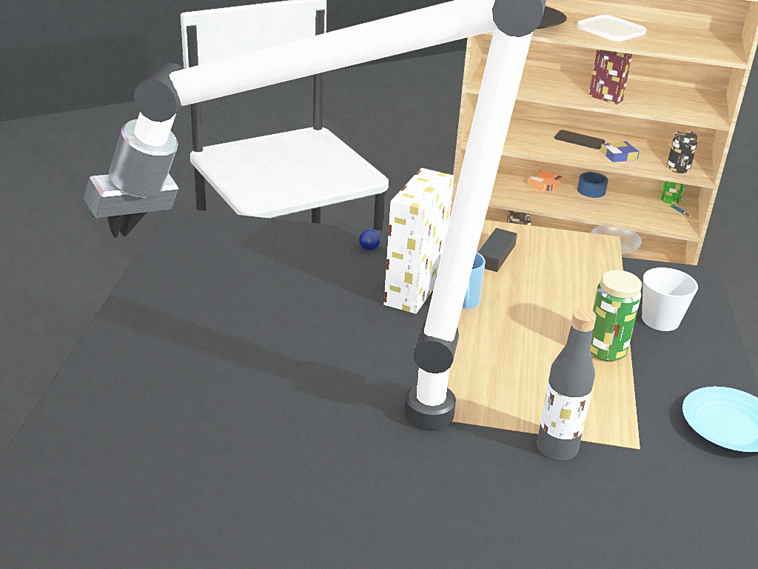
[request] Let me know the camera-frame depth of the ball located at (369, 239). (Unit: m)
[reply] 1.79 m
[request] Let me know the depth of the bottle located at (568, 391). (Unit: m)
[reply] 1.29 m
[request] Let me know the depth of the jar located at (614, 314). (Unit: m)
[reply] 1.50 m
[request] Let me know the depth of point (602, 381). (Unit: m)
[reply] 1.51 m
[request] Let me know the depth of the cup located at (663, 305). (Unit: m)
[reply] 1.61 m
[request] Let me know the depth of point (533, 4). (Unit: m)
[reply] 1.05 m
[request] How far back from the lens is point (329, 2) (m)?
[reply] 4.38 m
